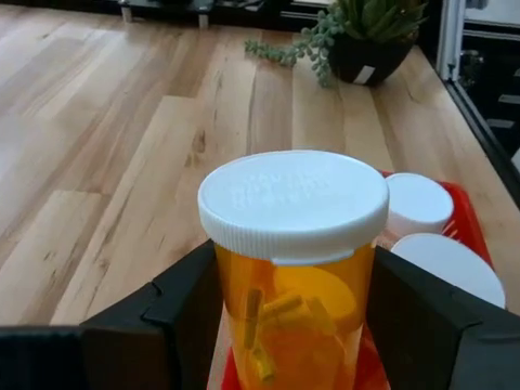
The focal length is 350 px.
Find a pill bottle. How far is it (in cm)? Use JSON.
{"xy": [294, 205], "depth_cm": 7.8}
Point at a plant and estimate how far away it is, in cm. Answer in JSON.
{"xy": [377, 21], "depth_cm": 34.0}
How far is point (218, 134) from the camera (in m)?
0.33
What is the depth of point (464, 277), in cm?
14.5
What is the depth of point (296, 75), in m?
0.43
